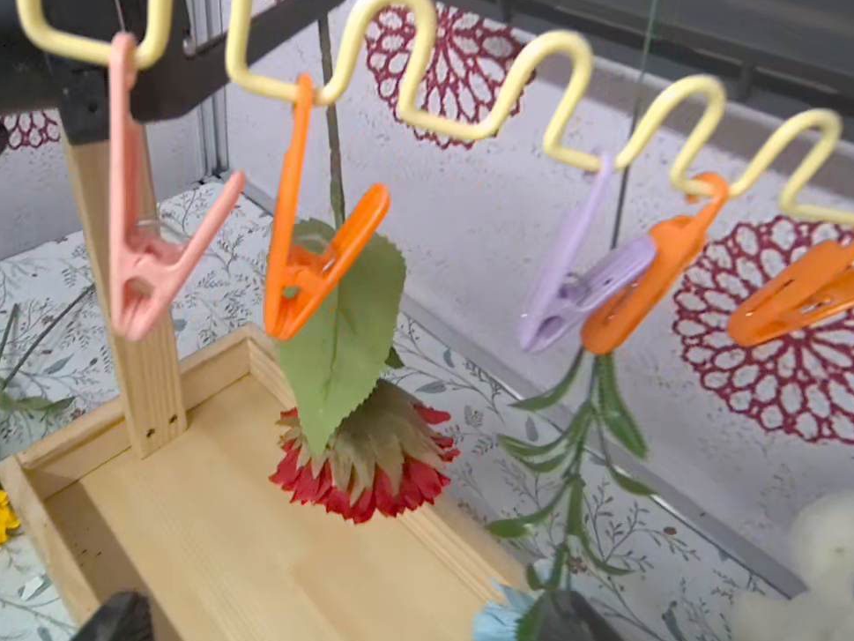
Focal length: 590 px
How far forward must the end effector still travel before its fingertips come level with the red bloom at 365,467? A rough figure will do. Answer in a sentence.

That'd be 0.20 meters.

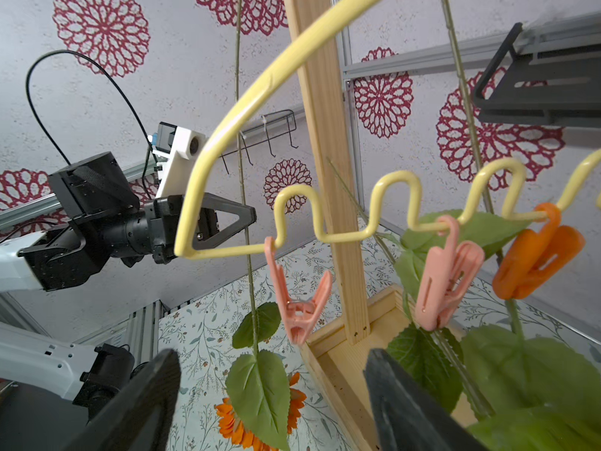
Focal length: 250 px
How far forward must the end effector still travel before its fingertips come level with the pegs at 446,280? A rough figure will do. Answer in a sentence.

That'd be 0.05 meters.

